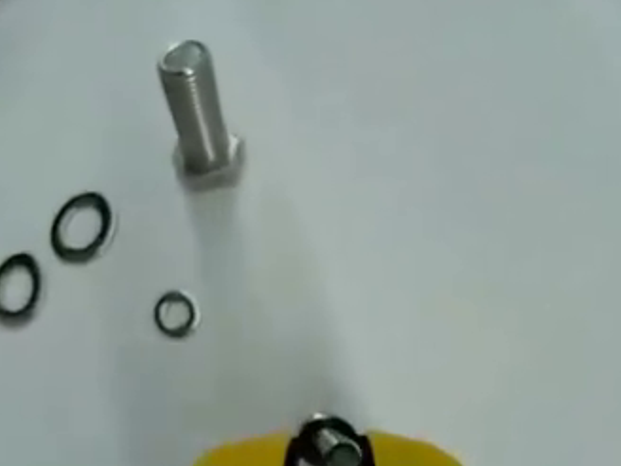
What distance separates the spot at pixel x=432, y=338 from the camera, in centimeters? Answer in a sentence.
Relative to the camera, the spot at pixel x=432, y=338 sits at a depth of 15 cm.
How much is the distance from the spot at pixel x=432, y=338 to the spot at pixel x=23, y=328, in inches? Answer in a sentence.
In the real scene, the spot at pixel x=432, y=338 and the spot at pixel x=23, y=328 are separated by 7 in, point to point.
